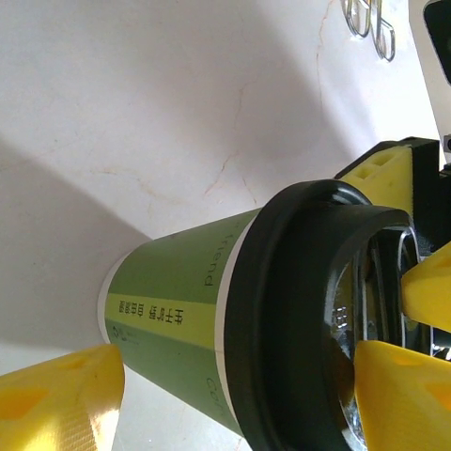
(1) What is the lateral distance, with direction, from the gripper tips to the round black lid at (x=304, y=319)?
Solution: 0.6 in to the right.
